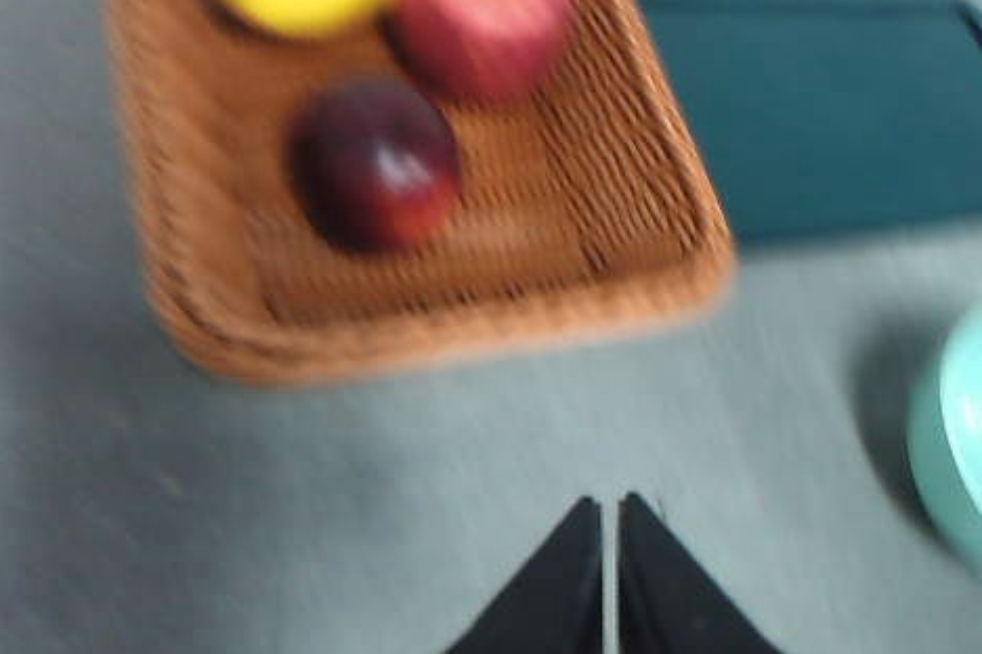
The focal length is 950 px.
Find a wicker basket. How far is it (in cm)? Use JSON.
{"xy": [617, 240], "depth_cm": 38.4}
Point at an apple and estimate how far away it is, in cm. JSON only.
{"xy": [481, 1], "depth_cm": 35.5}
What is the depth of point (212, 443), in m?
0.321
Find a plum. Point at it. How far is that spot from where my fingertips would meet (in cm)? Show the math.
Where the fingertips would meet: pixel (619, 523), depth ≈ 12.3 cm
Plum: pixel (376, 166), depth ≈ 31.6 cm
Ahead = object depth - fingertip depth = 31.6 - 12.3 = 19.3 cm
Right of the fingertips ≈ -7.9 cm
Down from the fingertips ≈ -7.2 cm
Distance = √(ahead² + right² + down²) = √(19.3² + (-7.9)² + (-7.2)²) = 22.1 cm
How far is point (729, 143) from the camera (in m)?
0.461
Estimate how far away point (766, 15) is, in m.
0.516
